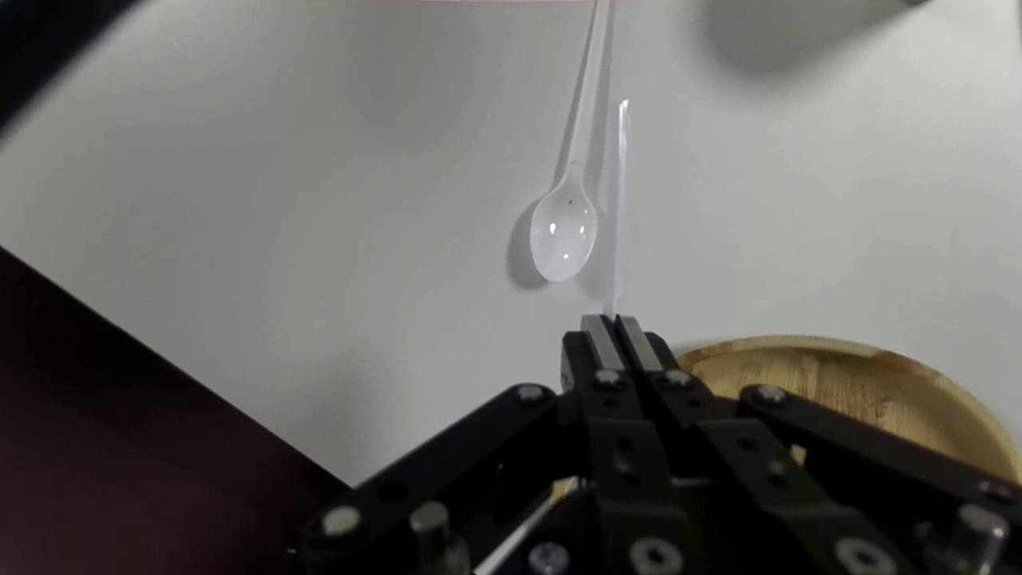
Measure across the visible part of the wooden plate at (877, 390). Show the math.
Real size ≈ 15.4 cm
Edge pixels: (708, 345), (1008, 434)
Size in the image = √((1008 − 708)² + (434 − 345)²) = 313 px
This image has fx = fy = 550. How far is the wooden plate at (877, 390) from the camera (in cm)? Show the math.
Distance from the camera = focal length × real size ÷ size in the image = 550 × 15.4 ÷ 313 = 27.1 cm
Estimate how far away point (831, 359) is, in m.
0.29
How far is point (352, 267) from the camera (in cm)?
35.0
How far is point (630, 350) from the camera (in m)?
0.15
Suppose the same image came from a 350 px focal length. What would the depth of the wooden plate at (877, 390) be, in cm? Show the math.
Distance from the camera = focal length × real size ÷ size in the image = 350 × 15.4 ÷ 313 = 17.2 cm
